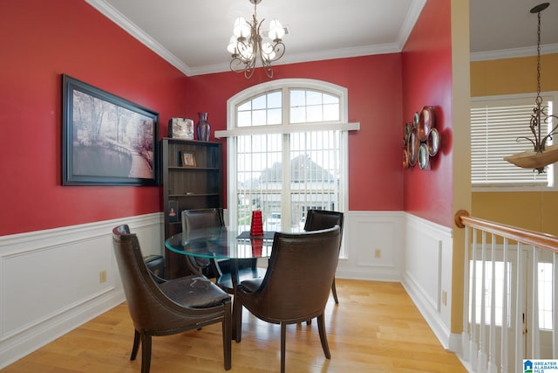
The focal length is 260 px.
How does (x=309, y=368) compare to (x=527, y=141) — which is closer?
(x=309, y=368)

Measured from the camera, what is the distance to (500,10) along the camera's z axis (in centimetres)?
253

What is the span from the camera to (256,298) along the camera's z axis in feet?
5.52

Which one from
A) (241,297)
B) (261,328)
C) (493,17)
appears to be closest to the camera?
(241,297)

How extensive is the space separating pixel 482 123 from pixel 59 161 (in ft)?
15.4

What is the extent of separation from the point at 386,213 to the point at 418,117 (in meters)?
1.27

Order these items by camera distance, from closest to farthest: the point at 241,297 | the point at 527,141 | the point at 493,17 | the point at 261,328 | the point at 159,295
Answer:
1. the point at 159,295
2. the point at 241,297
3. the point at 261,328
4. the point at 493,17
5. the point at 527,141

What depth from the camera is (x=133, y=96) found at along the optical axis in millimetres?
2902

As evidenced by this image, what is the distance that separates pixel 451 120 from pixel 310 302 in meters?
1.66

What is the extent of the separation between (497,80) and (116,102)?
15.0 ft

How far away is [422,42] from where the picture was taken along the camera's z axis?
248 cm

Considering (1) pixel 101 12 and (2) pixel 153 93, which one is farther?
(2) pixel 153 93

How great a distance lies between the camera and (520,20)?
267 cm

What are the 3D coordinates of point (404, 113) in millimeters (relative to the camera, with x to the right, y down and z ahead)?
(1555, -893, 3168)

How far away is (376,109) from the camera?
331cm

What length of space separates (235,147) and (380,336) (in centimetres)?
285

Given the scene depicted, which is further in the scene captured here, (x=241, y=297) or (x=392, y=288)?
(x=392, y=288)

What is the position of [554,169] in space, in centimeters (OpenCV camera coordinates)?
(338, -20, 315)

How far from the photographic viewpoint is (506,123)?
3330 millimetres

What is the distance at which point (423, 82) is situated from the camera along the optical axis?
2.50 metres

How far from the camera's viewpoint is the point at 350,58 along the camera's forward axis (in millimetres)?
3377

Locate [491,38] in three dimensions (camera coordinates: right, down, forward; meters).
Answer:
(2.48, -1.72, 2.99)

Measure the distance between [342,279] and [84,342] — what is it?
269cm
